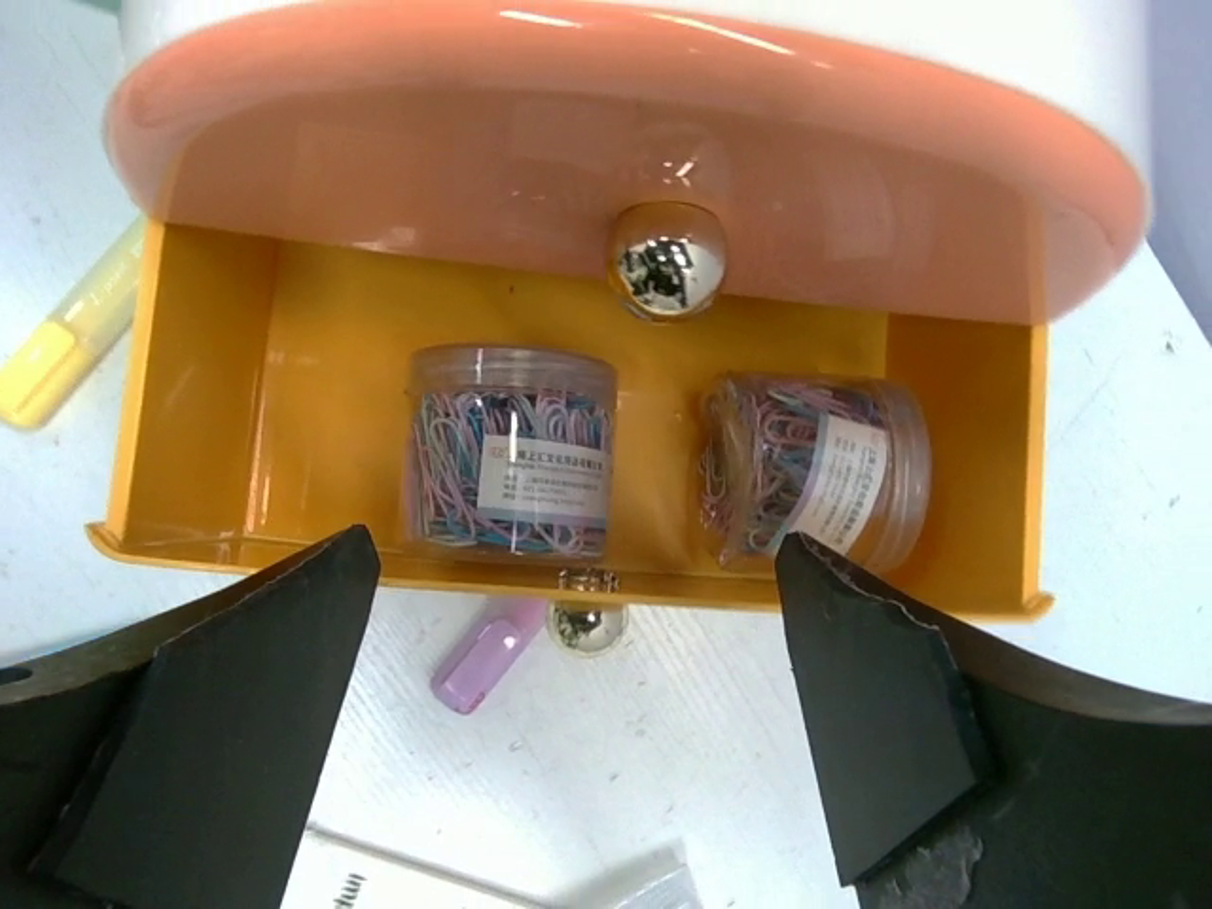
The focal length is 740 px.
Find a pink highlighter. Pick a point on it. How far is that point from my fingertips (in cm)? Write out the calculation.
Where the fingertips would meet: at (575, 548), depth ≈ 14.9 cm
Pink highlighter: at (489, 654), depth ≈ 31.5 cm
Ahead = object depth - fingertip depth = 31.5 - 14.9 = 16.6 cm
Right of the fingertips ≈ -4.3 cm
Down from the fingertips ≈ 6.4 cm
Straight-line distance = √(ahead² + right² + down²) = √(16.6² + (-4.3)² + 6.4²) = 18.3 cm
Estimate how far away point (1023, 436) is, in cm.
18.7
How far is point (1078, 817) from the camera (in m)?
0.057
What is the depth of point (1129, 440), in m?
0.382
